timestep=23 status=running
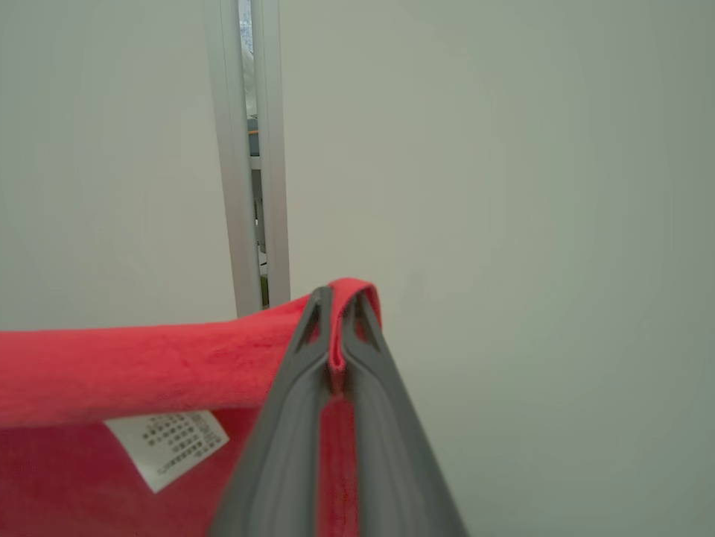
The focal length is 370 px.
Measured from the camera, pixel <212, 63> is 43.5 centimeters away.
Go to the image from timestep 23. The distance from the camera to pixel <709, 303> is 55.4 centimeters.
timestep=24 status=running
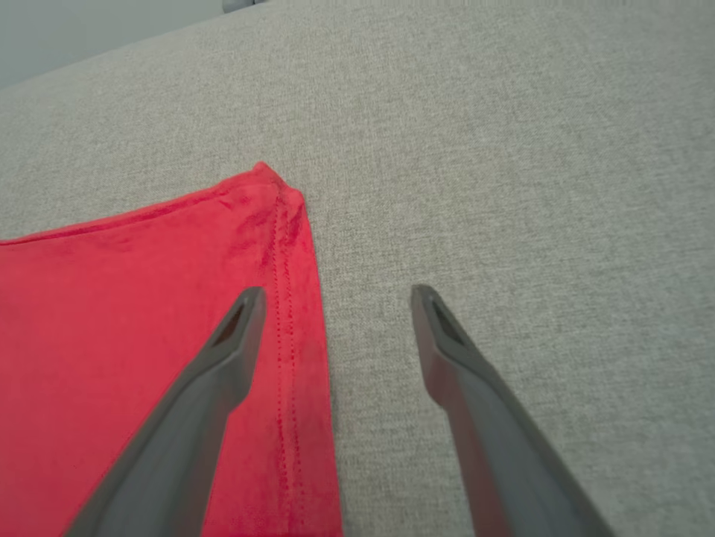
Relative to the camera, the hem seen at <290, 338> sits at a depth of 14.0 centimeters.
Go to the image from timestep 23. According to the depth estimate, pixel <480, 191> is 49.9 centimeters from the camera.
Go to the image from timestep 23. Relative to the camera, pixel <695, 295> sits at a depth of 54.9 centimeters.
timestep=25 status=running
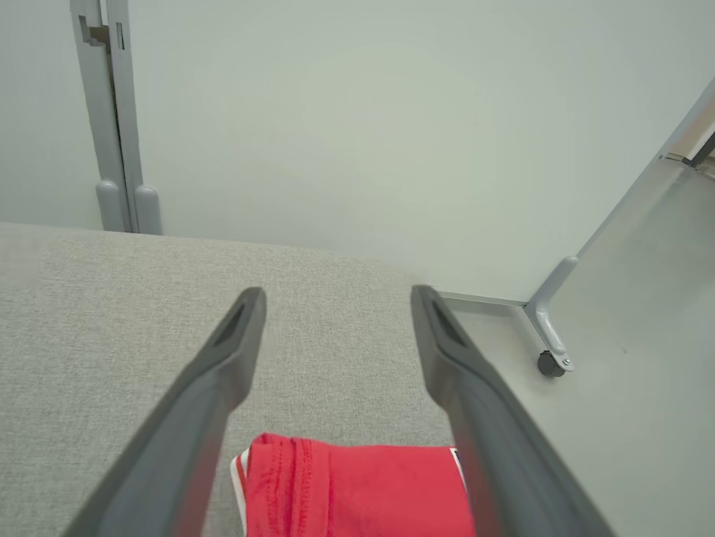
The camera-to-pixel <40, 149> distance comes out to 57.2 centimeters.
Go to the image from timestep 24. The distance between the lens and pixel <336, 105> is 19.4 centimeters.
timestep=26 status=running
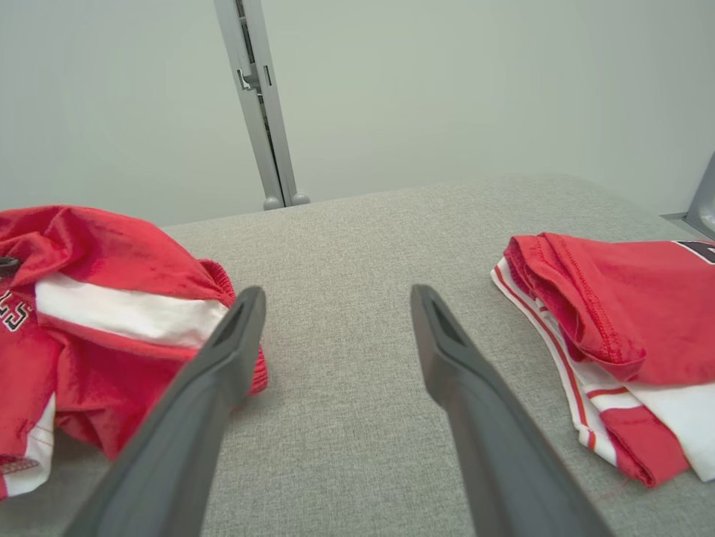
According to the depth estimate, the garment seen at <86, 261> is 22.4 centimeters from the camera.
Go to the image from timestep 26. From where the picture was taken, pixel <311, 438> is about 21.9 centimeters away.
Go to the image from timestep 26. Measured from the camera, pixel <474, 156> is 81.8 centimeters away.
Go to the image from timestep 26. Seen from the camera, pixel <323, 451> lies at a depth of 21.3 centimeters.
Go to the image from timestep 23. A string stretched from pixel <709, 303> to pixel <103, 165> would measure 86.3 centimeters.
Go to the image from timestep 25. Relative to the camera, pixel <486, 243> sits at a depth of 85.1 centimeters.
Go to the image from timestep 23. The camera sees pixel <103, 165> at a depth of 45.1 centimeters.
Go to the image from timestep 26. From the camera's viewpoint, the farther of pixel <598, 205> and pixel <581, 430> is pixel <598, 205>.
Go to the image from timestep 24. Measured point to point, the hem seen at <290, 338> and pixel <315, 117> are 11.8 centimeters apart.
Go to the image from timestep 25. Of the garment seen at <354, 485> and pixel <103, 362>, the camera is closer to the garment seen at <354, 485>.
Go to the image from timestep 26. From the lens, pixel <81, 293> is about 21.2 centimeters away.
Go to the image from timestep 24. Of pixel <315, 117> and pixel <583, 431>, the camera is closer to pixel <583, 431>.
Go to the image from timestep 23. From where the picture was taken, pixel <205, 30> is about 41.8 centimeters away.
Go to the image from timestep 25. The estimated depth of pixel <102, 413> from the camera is 22.6 centimeters.
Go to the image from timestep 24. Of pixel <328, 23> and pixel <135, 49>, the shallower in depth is pixel <328, 23>.
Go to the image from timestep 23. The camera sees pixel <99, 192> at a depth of 46.0 centimeters.
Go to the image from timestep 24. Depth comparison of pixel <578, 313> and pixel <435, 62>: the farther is pixel <435, 62>.
